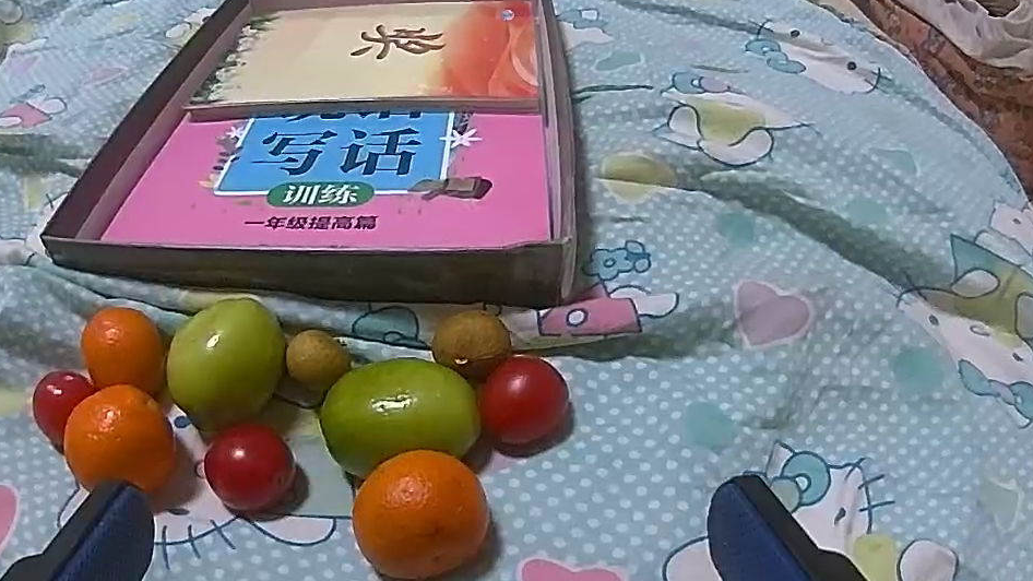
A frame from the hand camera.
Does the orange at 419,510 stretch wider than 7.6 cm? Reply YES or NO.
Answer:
NO
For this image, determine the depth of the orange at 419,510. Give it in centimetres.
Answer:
Looks like 18.3 cm.
